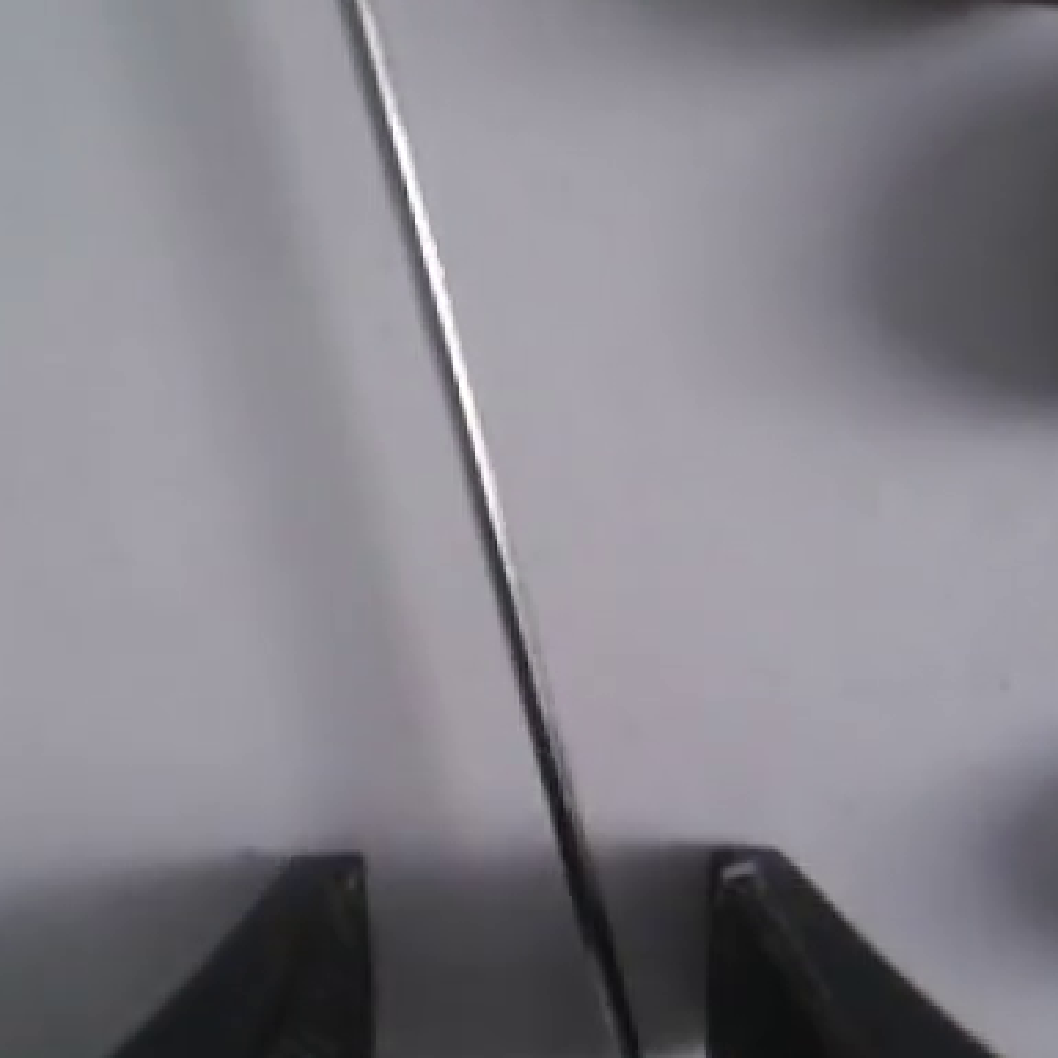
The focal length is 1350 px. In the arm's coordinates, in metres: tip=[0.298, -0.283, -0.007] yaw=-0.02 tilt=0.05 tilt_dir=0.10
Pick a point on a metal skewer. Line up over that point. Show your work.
Metal skewer: at (487, 545)
Where the gripper would land: (538, 918)
Gap right in the picture ≈ -0.005 m
Gap up in the picture ≈ 0.036 m
Picture right, in the arm's axes = (cos(yaw), sin(yaw)) = (cos(-0.02), sin(-0.02)) = (1.000, -0.020)
Picture up, in the arm's axes = (-sin(yaw), cos(yaw)) = (0.020, 1.000)
Move = gap right × picture right + gap up × picture up = -0.005 × (1.000, -0.020) + 0.036 × (0.020, 1.000) = (-0.004, 0.036) m
Goal = tip + move = (0.298, -0.283) + (-0.004, 0.036) = (0.294, -0.247) m
Distance to move = √((-0.004)² + 0.036²) = 0.036 m
Lined up to begin with (within 0.02 m)? 0.036 ≥ 0.02, so no
